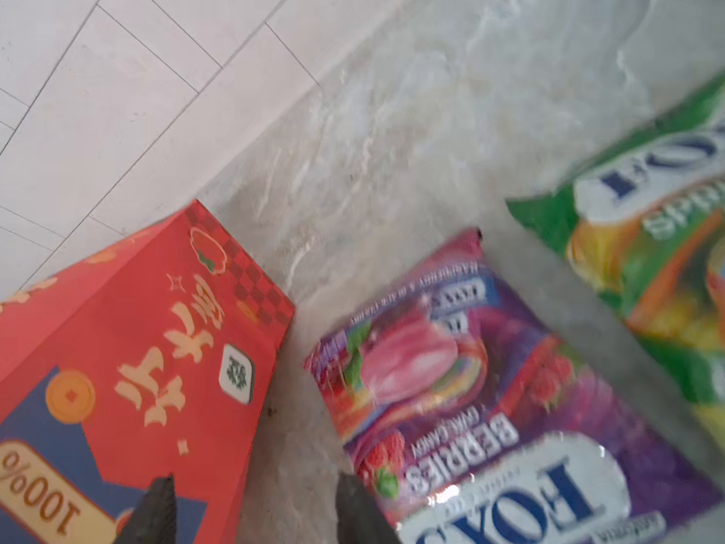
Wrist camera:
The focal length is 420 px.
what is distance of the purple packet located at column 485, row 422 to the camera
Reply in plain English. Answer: The estimated depth of the purple packet located at column 485, row 422 from the camera is 19.6 centimeters.
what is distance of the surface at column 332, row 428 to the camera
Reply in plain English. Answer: The estimated depth of the surface at column 332, row 428 from the camera is 27.5 centimeters.
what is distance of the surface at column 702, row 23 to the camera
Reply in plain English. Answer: The estimated depth of the surface at column 702, row 23 from the camera is 24.8 centimeters.
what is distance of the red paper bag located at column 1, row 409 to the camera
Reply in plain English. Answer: The estimated depth of the red paper bag located at column 1, row 409 from the camera is 12.3 centimeters.
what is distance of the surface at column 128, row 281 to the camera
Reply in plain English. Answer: The estimated depth of the surface at column 128, row 281 from the camera is 19.8 centimeters.
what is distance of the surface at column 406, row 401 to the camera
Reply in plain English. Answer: The estimated depth of the surface at column 406, row 401 from the camera is 21.3 centimeters.
